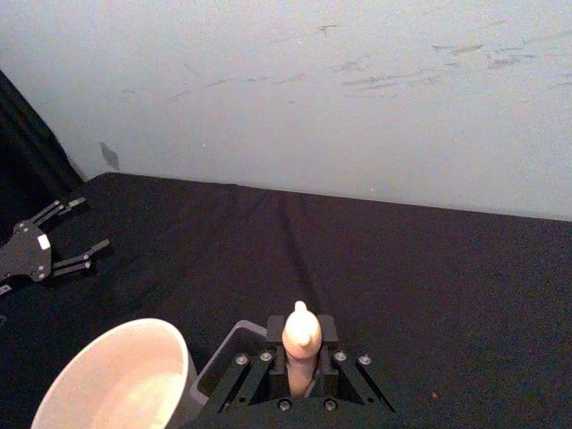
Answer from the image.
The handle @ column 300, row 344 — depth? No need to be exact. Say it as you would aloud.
five inches
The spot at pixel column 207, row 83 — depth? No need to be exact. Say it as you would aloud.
nineteen inches
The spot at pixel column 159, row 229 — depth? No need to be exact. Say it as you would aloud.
twenty-two inches
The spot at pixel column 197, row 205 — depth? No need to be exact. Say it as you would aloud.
twenty-three inches
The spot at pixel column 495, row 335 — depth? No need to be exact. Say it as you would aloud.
eleven inches
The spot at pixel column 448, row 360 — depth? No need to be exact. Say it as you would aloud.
eleven inches
